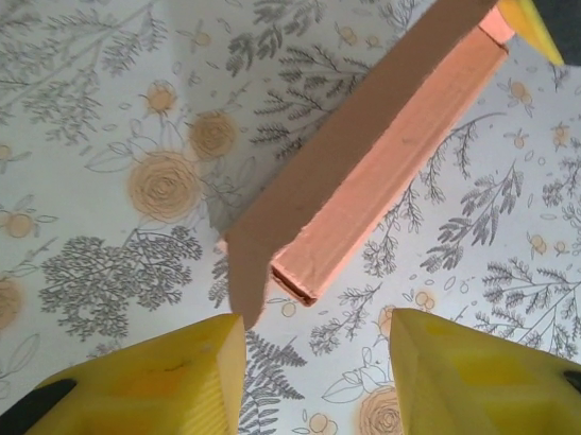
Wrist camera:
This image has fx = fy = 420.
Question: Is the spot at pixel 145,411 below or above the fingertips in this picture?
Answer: below

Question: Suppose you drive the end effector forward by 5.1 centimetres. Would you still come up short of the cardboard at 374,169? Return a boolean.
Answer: true

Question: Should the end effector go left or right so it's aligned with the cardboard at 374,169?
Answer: right

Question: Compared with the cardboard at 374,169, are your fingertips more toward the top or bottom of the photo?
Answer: bottom

